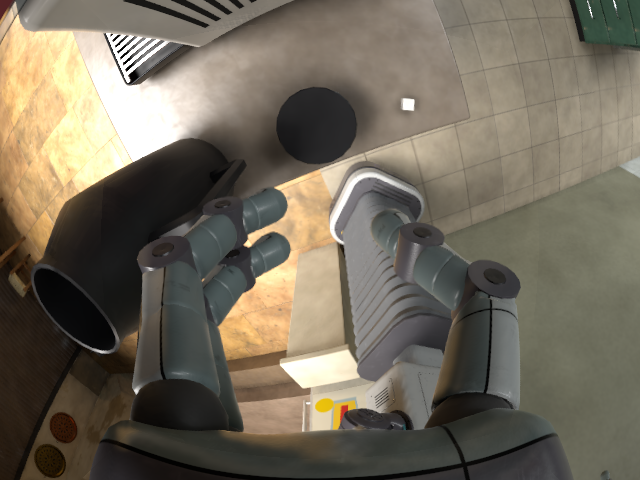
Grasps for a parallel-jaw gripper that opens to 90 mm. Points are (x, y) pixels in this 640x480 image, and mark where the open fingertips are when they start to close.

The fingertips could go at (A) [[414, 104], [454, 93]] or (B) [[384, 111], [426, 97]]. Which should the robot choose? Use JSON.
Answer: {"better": "B", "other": "finger_hits_object"}

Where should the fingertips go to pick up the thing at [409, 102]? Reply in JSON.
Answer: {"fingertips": [[392, 103], [420, 105]]}

